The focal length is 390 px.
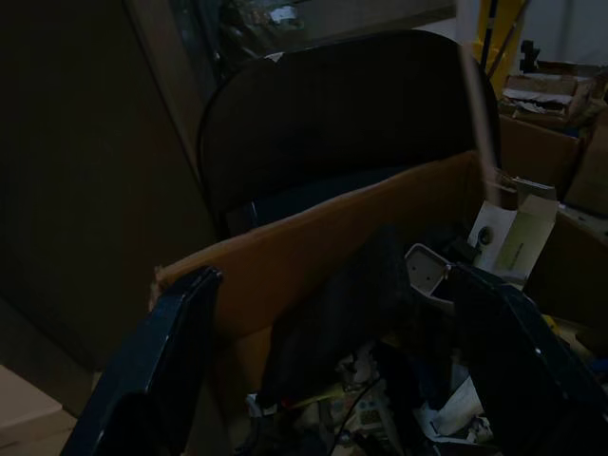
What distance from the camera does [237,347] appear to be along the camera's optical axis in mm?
540

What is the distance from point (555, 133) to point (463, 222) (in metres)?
0.630

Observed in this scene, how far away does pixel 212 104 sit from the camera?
49.9 centimetres

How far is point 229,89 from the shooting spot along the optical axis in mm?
493

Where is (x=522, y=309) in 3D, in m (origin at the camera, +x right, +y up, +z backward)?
(0.046, -0.017, -0.081)

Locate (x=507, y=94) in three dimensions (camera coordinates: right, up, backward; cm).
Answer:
(55.7, 36.6, -107.1)

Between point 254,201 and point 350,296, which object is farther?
point 254,201

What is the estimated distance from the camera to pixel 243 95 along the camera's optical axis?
49.6cm

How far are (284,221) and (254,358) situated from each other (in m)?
0.201

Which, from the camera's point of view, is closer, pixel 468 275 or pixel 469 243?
pixel 468 275

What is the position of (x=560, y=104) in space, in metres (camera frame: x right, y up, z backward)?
(0.646, 0.313, -0.986)

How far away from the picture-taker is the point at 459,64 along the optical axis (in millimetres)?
512

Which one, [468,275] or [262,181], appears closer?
[468,275]

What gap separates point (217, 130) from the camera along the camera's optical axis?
0.506 m

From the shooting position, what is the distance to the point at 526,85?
1.041 meters

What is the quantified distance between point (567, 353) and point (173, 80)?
673mm

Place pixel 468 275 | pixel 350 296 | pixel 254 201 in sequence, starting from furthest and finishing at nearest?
pixel 254 201
pixel 350 296
pixel 468 275

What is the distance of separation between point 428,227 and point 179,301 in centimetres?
49.2

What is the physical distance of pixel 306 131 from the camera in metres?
0.515

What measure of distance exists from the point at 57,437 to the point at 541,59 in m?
1.736

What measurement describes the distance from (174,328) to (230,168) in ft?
1.512

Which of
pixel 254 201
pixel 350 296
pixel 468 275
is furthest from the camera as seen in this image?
pixel 254 201

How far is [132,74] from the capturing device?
2.010 feet
